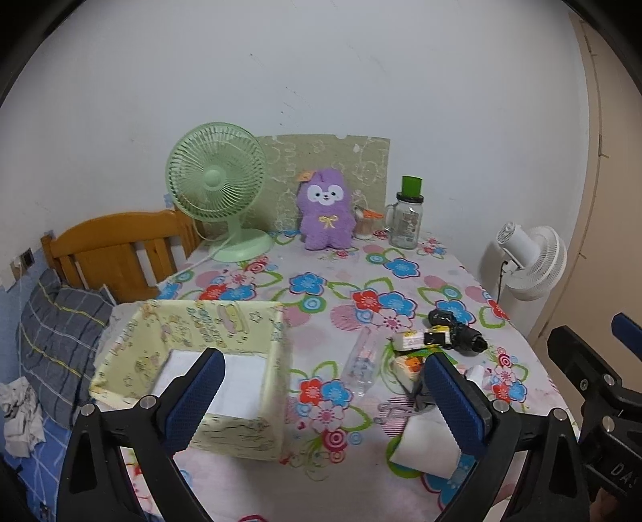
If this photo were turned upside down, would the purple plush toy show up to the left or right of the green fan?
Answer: left
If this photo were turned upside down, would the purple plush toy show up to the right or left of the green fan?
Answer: left
